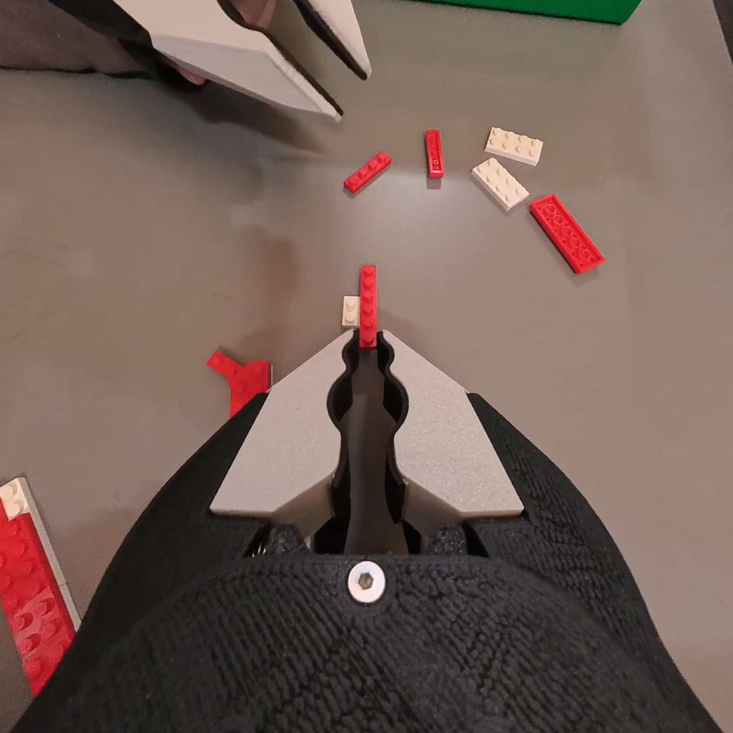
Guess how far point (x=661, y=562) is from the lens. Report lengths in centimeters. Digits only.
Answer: 14
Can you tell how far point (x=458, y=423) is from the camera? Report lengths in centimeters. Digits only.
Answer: 9
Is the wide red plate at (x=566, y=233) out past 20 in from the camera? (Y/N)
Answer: N
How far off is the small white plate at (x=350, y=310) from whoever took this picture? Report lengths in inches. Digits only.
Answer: 6
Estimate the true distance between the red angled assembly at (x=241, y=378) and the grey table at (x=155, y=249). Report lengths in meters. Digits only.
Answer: 0.09
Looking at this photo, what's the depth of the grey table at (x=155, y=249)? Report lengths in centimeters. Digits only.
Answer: 17
